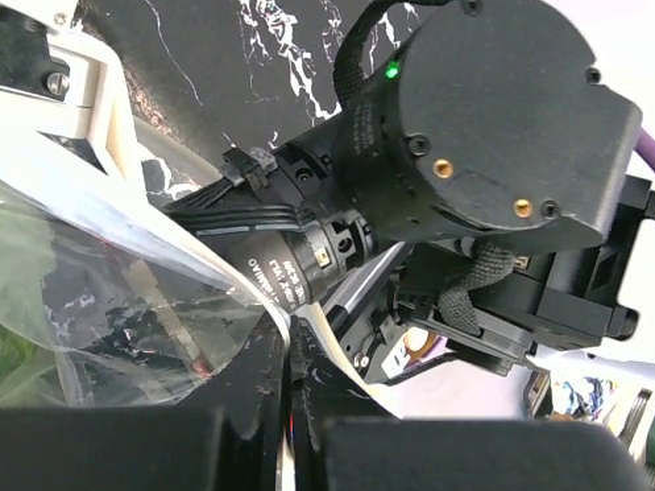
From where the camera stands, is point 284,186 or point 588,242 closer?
Point 588,242.
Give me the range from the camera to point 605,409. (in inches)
123.6 in.
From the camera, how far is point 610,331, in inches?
7.6 in.
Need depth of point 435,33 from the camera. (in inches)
4.6 in.
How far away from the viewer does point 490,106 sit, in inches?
4.6 in.
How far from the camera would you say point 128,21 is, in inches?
10.7 in.
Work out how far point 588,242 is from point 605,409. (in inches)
139.5 in.
